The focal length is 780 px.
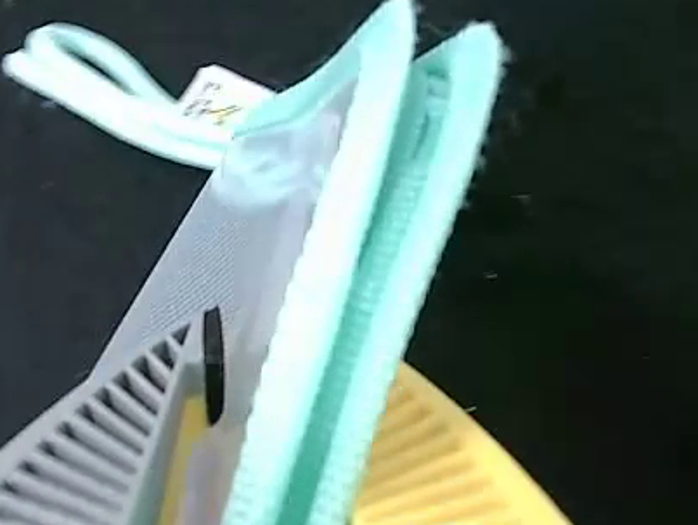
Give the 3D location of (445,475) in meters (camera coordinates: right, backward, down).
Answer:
(0.012, -0.097, 0.026)

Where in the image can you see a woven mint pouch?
(376, 151)

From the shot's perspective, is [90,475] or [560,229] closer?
[90,475]

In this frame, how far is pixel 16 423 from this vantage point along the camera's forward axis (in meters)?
0.238

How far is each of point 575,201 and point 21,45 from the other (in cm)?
21.3

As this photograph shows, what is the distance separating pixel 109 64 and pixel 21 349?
108mm

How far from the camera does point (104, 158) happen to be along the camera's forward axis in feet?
0.885

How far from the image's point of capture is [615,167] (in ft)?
0.804

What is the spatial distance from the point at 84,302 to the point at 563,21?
18.5 centimetres

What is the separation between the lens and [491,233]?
242mm

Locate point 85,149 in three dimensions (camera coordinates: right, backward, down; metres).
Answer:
(-0.094, -0.272, -0.040)

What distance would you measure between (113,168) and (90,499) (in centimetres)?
19.4

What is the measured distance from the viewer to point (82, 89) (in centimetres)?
27.8

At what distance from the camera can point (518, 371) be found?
22.6 centimetres

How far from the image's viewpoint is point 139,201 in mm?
262

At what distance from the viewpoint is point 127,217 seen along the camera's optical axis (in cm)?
26.0

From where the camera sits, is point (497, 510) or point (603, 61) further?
point (603, 61)
